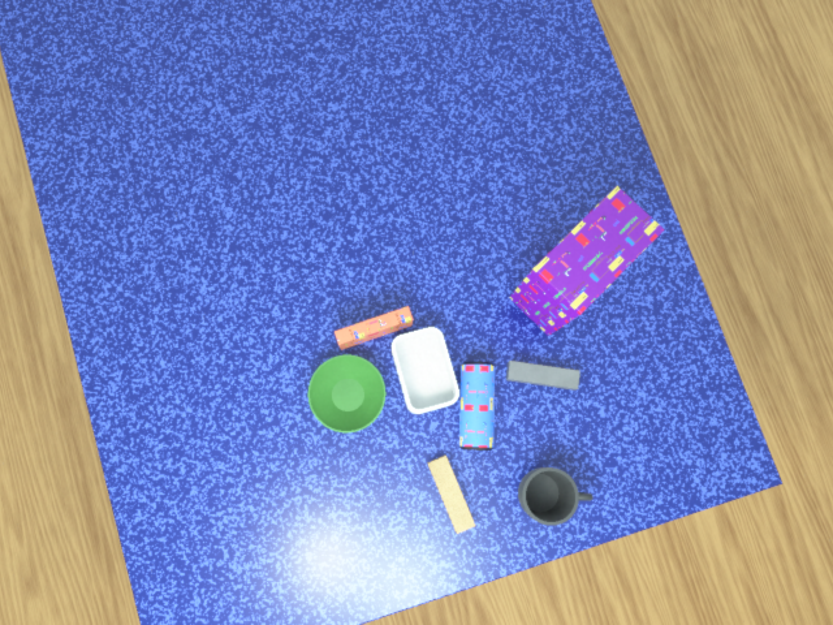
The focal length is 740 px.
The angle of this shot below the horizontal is 80 degrees.
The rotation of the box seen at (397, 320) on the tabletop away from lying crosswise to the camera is 20 degrees.
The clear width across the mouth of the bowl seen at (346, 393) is 11.4 cm.
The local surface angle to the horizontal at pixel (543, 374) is 0 degrees.
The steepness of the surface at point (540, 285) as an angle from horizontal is 90 degrees.
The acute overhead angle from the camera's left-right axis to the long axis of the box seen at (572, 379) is 8 degrees.
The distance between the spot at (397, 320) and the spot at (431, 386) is 12.5 cm.
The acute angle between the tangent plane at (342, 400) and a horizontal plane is 1 degree.
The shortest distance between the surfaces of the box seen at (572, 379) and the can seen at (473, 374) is 2.0 cm.
